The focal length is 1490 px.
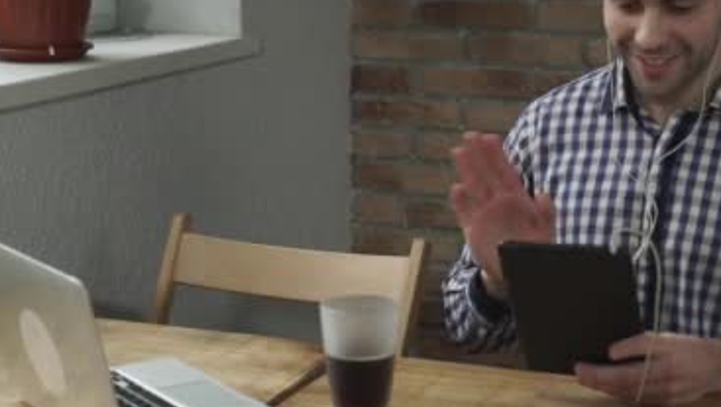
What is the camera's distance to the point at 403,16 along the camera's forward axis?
310cm

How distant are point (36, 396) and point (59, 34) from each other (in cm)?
98

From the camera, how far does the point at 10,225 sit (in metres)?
2.22

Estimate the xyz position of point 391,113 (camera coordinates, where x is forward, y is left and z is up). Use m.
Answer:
(3.15, -0.07, 0.19)

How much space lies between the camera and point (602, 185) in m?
1.92

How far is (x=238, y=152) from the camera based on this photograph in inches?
111

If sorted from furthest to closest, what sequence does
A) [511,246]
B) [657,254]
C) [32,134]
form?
[32,134] → [657,254] → [511,246]

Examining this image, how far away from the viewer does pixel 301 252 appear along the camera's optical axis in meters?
2.05

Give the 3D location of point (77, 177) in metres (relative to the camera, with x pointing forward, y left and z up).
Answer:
(2.36, 0.44, 0.04)

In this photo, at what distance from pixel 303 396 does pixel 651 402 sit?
1.19 ft

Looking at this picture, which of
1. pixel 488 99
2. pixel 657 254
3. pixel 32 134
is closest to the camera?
pixel 657 254

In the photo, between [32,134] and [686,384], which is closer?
[686,384]

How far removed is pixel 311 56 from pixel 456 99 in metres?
0.31

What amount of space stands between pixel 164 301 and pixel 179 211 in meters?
0.55

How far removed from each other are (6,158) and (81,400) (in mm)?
855

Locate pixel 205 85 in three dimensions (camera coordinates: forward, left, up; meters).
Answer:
(2.69, 0.28, 0.21)

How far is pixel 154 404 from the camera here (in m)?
1.53

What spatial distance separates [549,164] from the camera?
6.56 feet

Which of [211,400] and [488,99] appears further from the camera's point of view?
[488,99]

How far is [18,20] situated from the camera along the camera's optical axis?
2372 mm

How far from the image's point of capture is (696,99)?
1860 millimetres

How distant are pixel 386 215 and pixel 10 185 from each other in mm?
1153

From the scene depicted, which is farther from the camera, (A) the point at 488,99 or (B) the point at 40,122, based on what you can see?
(A) the point at 488,99
